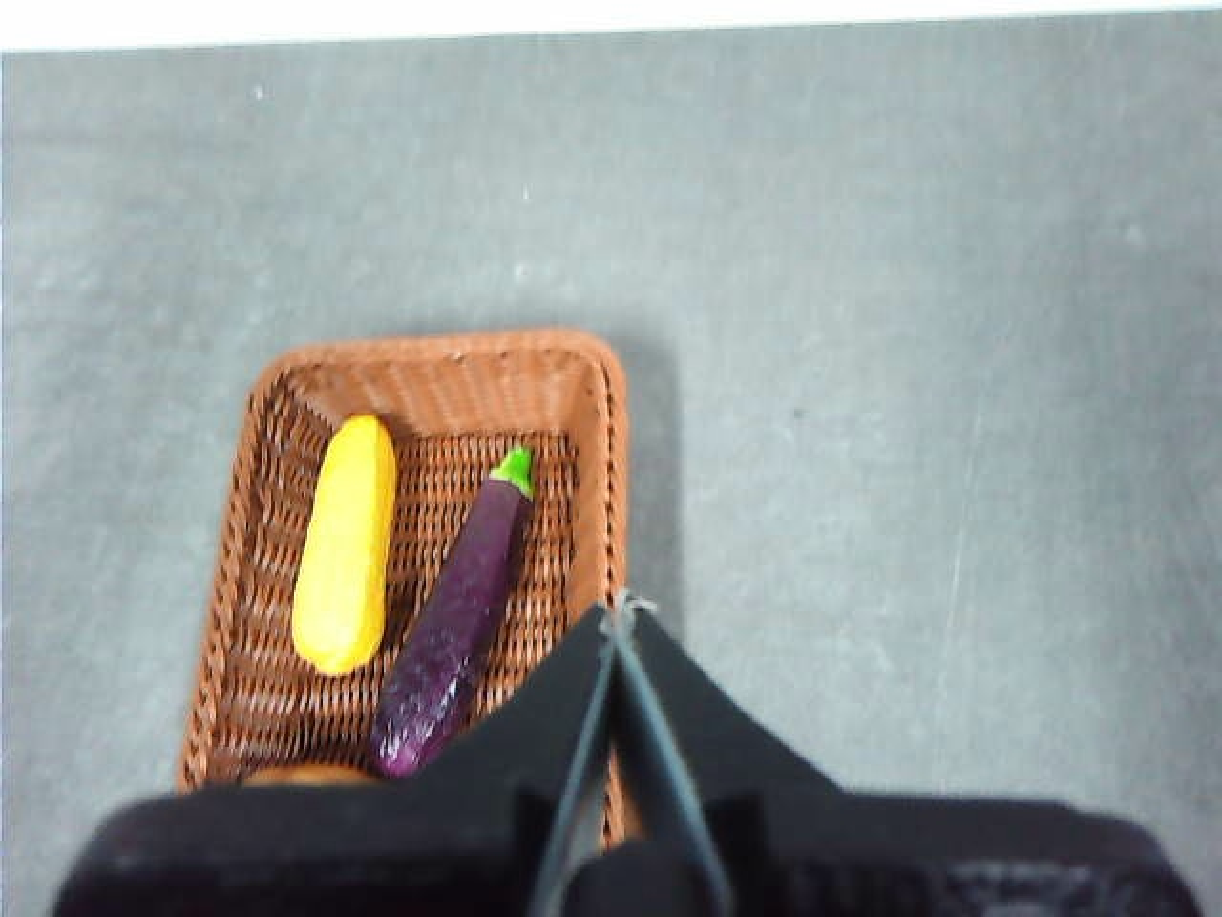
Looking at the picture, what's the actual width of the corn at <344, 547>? 1.6 inches.
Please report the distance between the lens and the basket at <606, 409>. 16.2 inches.
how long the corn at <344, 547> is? 5.2 inches.
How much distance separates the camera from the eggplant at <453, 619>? 15.6 inches.
